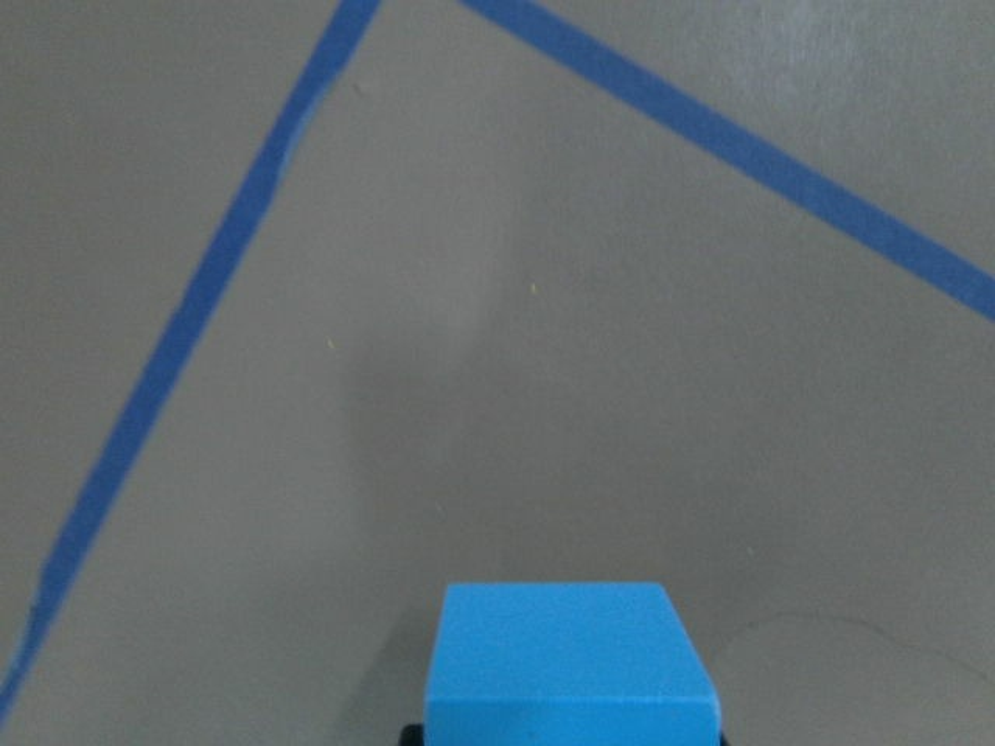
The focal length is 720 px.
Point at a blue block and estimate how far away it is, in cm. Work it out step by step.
Position in the image: (544, 664)
Edge pixels: (431, 664), (700, 664)
Apparent span = 700 - 431 = 269 px
Actual span ≈ 4.8 cm
Depth = focal length · actual span / apparent span = 720 · 4.8 / 269 = 12.8 cm
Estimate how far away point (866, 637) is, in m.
0.203
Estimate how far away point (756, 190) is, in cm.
19.8
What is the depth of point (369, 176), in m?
0.202
